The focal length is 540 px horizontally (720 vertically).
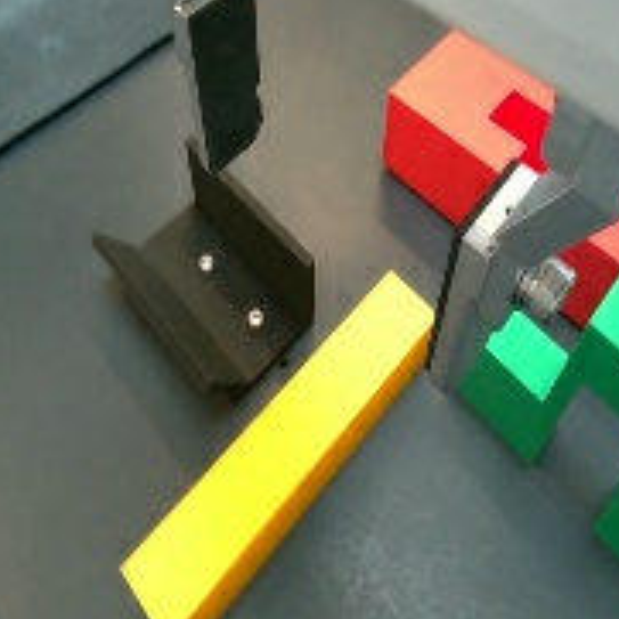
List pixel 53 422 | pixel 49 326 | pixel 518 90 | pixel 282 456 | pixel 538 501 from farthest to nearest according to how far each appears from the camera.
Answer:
pixel 518 90 > pixel 49 326 > pixel 53 422 > pixel 538 501 > pixel 282 456

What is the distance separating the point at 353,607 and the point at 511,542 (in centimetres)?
9.3

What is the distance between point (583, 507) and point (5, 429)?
0.35 m

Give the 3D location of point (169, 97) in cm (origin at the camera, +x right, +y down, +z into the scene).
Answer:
(-12.2, -13.8, 46.9)

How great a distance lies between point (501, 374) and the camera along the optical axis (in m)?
0.30

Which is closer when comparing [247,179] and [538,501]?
[538,501]

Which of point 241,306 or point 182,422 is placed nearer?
point 182,422

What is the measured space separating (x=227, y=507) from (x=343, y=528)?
0.234 ft

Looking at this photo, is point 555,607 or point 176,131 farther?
point 176,131

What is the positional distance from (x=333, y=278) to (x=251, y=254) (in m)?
0.06

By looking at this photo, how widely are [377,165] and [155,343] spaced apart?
0.665 ft

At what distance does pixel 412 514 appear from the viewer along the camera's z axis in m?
0.30

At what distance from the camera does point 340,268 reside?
0.38 meters

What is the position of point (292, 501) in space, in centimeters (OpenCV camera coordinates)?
(-0.9, 7.5, 27.6)

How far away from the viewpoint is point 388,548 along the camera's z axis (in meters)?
0.29

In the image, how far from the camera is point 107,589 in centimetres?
28.1

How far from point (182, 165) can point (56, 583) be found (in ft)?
0.82

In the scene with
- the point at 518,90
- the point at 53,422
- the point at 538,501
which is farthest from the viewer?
the point at 518,90

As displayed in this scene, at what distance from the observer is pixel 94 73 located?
0.47m

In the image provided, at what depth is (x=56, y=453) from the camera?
1.038ft

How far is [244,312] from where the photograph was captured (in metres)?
0.36

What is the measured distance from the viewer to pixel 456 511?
11.89 inches

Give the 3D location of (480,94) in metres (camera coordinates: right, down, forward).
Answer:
(0.121, -0.115, 0.386)
